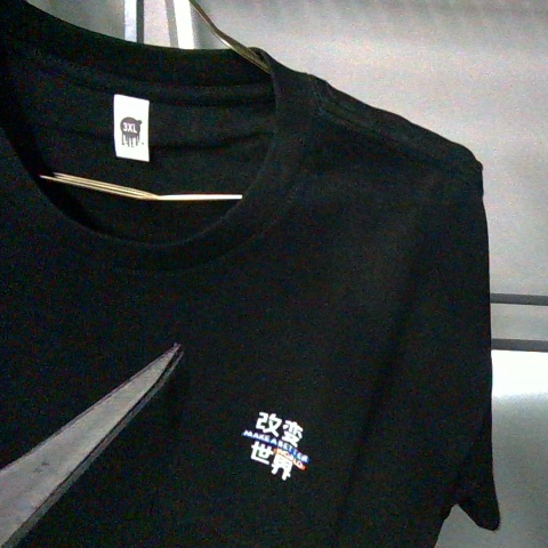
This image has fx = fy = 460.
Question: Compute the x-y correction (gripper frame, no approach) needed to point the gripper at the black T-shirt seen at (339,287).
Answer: 3 millimetres to the left, 69 millimetres down.

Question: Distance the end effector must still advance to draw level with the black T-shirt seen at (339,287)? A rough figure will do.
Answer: 148 millimetres.

